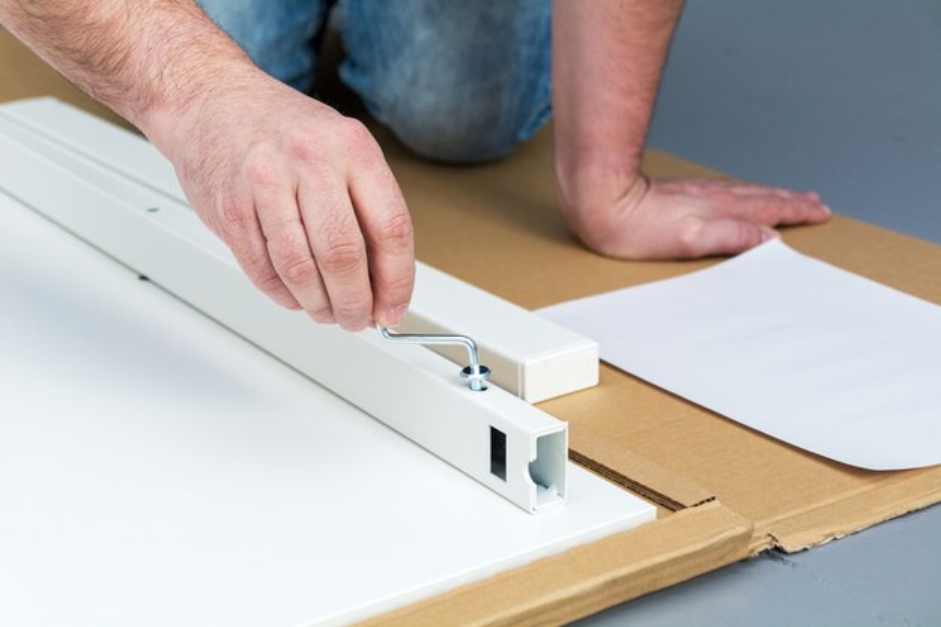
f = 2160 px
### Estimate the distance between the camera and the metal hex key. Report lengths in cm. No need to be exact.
95

